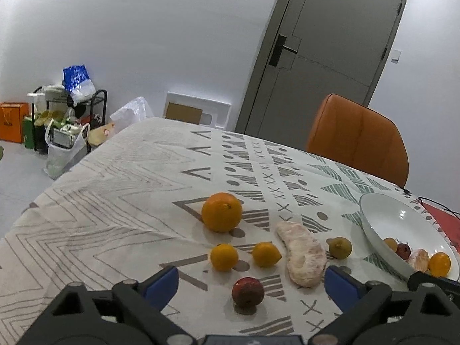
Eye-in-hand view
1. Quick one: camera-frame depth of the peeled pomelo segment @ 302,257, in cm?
25.1cm
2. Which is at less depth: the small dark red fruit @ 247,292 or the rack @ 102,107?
the small dark red fruit
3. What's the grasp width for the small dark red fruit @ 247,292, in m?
0.027m
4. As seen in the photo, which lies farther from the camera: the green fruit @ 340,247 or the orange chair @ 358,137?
the orange chair
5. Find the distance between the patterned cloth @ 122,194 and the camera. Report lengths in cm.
25.8cm
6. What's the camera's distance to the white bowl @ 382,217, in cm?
39.0cm
